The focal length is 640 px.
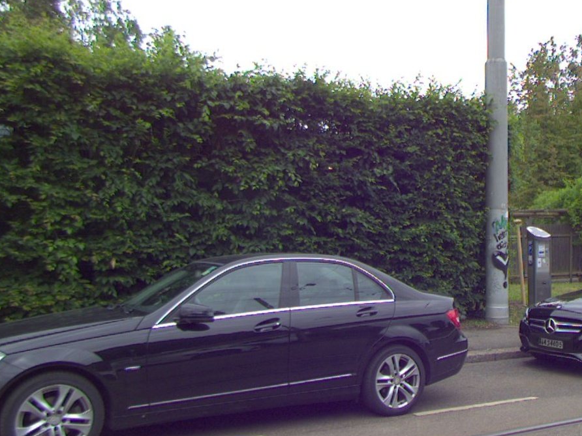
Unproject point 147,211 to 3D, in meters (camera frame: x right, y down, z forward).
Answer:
(-1.87, -0.07, 9.00)

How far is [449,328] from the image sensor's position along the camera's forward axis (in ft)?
19.9

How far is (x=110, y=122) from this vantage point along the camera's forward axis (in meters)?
8.54

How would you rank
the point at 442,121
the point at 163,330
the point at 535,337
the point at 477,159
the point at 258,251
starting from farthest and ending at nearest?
the point at 477,159
the point at 442,121
the point at 258,251
the point at 535,337
the point at 163,330

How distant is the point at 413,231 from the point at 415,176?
87cm

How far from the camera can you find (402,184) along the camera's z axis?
34.8 ft

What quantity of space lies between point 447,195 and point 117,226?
528 cm

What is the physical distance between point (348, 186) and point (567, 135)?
23746 millimetres

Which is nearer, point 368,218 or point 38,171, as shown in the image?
point 38,171

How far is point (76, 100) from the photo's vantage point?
8528mm

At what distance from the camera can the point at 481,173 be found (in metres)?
11.1

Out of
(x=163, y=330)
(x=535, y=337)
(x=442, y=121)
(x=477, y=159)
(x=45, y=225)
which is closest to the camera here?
(x=163, y=330)

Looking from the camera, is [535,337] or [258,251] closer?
[535,337]

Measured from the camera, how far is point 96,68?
8629 millimetres

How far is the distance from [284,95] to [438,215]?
3266 mm

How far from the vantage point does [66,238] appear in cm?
858

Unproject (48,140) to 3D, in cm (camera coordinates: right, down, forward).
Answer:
(-289, -90, 843)

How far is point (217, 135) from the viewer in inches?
371

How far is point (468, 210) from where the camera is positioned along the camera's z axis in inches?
429

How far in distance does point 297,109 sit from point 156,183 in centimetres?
228

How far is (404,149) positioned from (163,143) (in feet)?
13.5

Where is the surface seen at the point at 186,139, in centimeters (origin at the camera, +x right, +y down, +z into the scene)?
(-137, -103, 915)

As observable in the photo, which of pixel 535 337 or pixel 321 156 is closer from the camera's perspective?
pixel 535 337
